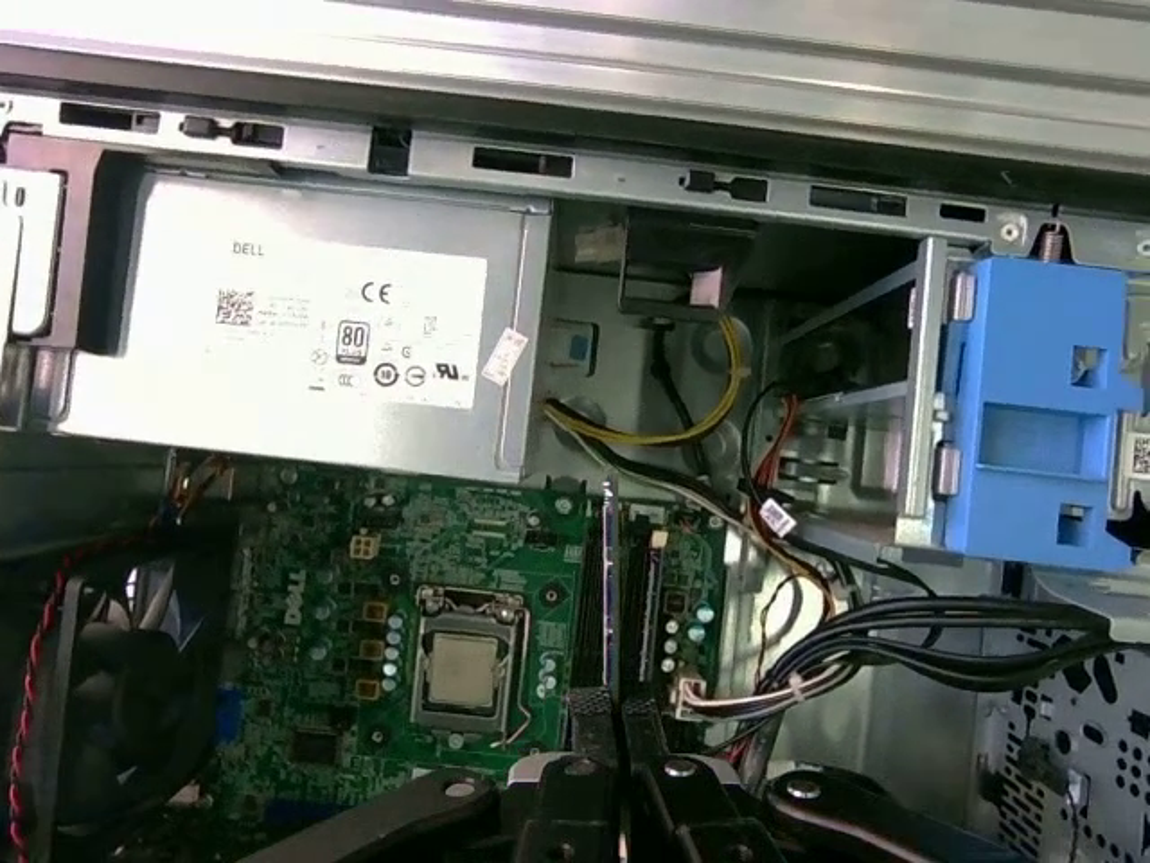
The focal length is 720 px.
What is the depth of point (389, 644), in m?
0.336
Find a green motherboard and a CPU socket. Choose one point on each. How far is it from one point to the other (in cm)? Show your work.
Green motherboard: pixel (408, 610), depth ≈ 33.6 cm
CPU socket: pixel (473, 630), depth ≈ 33.4 cm
Difference across the image ≈ 3.2 cm
Depth difference = 33.6 − 33.4 = 0.2 cm
Straight-line distance = √(difference across the image² + depth difference²) = √(3.2² + 0.2²) = 3.2 cm
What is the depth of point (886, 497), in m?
0.348
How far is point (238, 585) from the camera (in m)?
0.337
